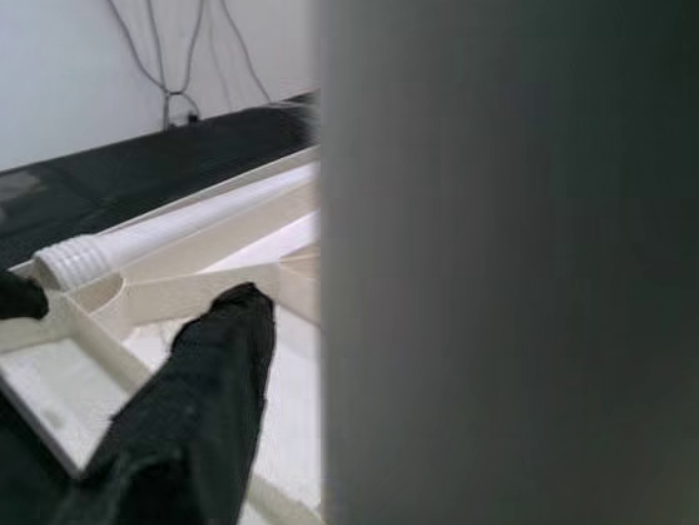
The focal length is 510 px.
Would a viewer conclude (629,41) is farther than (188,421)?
No

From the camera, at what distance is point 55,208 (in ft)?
1.615

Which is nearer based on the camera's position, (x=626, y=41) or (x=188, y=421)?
(x=626, y=41)

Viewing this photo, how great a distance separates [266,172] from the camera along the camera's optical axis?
45.5cm

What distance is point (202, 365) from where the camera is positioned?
2.82 inches

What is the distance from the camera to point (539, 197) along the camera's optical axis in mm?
47

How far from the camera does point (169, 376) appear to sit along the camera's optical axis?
0.071 m

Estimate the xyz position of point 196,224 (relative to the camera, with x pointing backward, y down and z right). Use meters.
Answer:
(-0.383, -0.028, -0.117)

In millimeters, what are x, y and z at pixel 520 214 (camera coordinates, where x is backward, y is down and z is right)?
(-49, -5, 17)

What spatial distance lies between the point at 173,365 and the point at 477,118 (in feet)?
0.181

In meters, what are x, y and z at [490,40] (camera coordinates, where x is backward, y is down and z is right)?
(-0.048, -0.022, 0.014)

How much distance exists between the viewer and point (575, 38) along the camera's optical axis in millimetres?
42

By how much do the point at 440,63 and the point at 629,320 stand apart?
39 mm

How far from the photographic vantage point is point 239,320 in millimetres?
87

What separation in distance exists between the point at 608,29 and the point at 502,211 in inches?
0.71

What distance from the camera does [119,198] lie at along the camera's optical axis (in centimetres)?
51.6

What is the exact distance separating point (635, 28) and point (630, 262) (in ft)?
0.067

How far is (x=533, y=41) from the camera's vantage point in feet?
0.142
